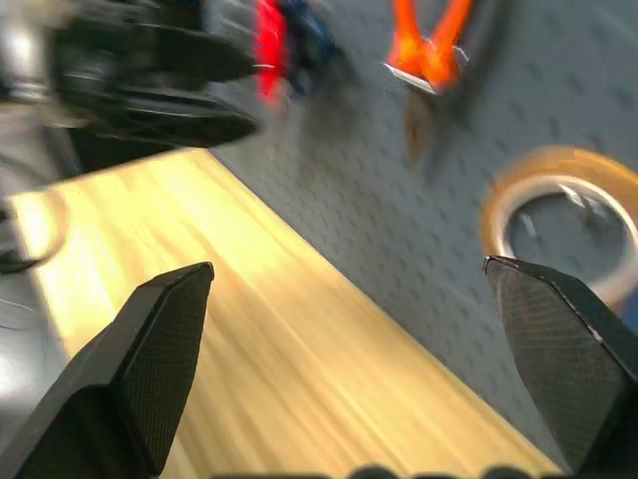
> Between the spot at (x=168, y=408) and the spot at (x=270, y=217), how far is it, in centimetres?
48.6 cm or so.
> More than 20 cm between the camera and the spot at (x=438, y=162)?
Yes
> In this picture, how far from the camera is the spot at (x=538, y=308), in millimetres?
The spot at (x=538, y=308) sits about 82 mm away.
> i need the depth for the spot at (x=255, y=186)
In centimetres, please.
Estimated at 58.0 cm.
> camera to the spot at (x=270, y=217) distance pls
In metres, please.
Around 0.556 m.
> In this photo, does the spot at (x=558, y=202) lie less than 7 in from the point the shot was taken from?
No
